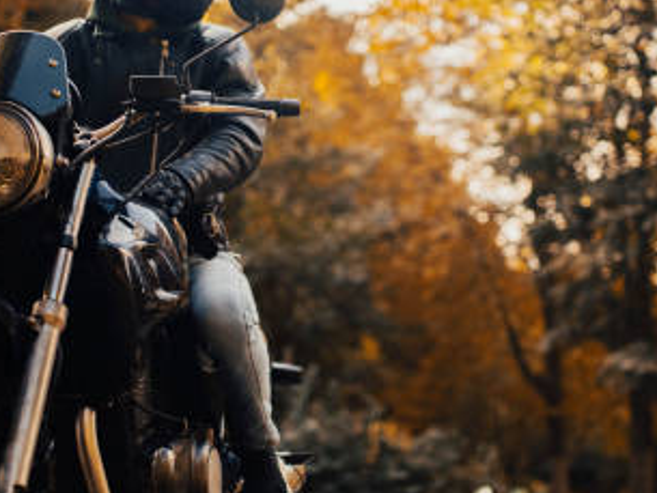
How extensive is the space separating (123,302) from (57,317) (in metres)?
0.39

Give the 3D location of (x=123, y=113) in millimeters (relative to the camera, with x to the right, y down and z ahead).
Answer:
(-670, -438, 5022)

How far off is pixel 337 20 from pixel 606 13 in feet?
54.8

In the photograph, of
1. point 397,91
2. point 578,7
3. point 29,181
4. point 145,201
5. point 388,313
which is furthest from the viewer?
point 388,313

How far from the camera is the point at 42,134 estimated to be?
154 inches

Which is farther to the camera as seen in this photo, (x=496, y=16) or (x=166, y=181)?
(x=496, y=16)

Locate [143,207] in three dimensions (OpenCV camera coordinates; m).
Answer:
(-0.55, -0.11, 4.53)

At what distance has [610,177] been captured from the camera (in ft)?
63.9

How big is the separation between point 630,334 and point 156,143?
17.1m

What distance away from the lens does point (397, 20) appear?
23846 mm

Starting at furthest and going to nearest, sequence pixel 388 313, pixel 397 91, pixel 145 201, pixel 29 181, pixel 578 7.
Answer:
pixel 388 313 > pixel 397 91 > pixel 578 7 > pixel 145 201 > pixel 29 181

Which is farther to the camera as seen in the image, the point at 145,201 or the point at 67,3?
the point at 67,3

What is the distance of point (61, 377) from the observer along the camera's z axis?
13.6 ft

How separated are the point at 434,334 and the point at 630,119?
13796 mm

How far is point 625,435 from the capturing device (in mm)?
31608

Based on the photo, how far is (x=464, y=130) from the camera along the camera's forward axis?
2315cm

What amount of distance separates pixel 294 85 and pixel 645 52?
10529 millimetres

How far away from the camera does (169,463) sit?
14.7 ft

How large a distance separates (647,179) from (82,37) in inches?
573

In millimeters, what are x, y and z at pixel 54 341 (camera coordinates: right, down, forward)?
(-677, 234, 3805)

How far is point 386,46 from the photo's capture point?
23.8m

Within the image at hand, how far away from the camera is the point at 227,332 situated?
16.1 ft

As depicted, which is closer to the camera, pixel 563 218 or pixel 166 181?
pixel 166 181
